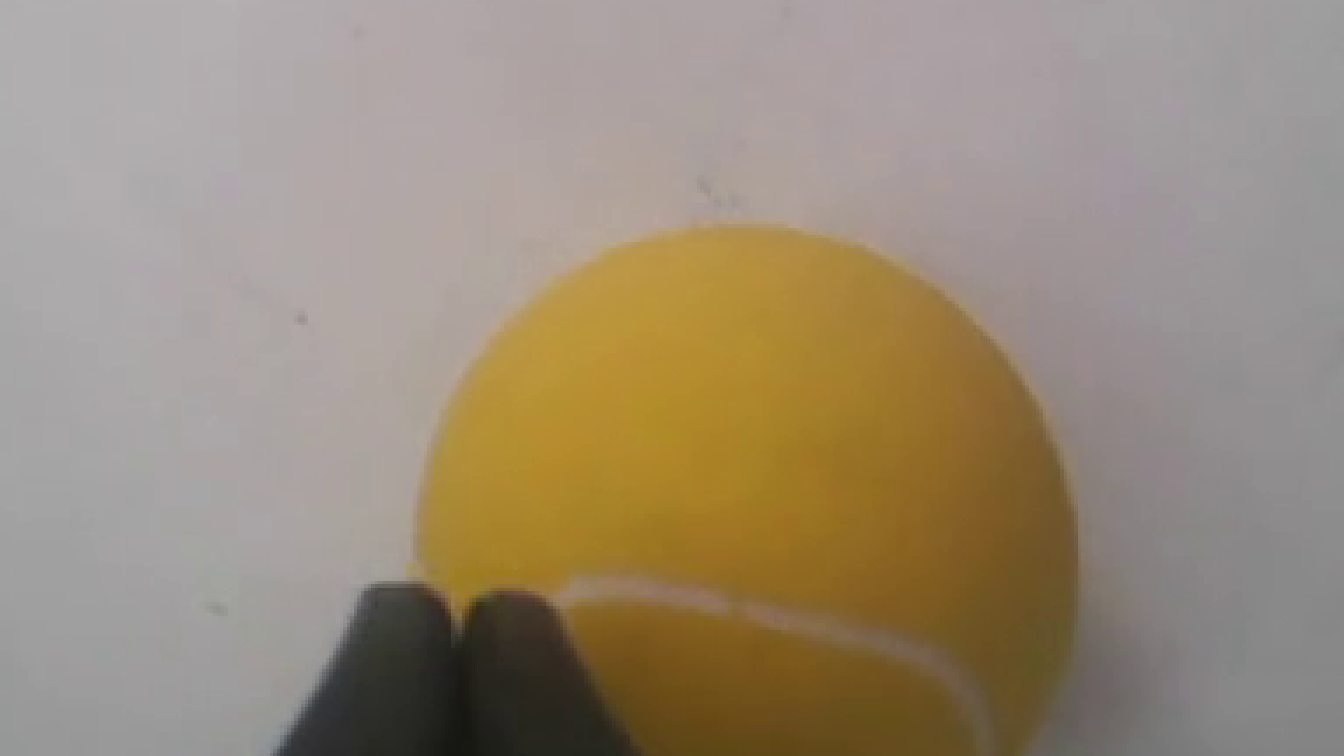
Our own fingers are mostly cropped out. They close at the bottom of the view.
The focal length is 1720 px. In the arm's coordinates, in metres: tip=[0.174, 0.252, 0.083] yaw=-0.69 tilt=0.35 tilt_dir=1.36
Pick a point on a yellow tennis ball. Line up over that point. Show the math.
Yellow tennis ball: pixel (750, 540)
Where the gripper would land: (546, 529)
Offset right in the picture ≈ 0.020 m
Offset up in the picture ≈ 0.012 m
Picture right, in the arm's axes = (cos(yaw), sin(yaw)) = (cos(-0.69), sin(-0.69)) = (0.771, -0.637)
Picture up, in the arm's axes = (-sin(yaw), cos(yaw)) = (0.637, 0.771)
Move = offset right × picture right + offset up × picture up = 0.020 × (0.771, -0.637) + 0.012 × (0.637, 0.771) = (0.023, -0.003) m
Goal = tip + move = (0.174, 0.252) + (0.023, -0.003) = (0.197, 0.249) m
Length of the move = √(0.023² + (-0.003)²) = 0.023 m
Lined up to begin with (within 0.02 m)? 0.023 ≥ 0.02, so no
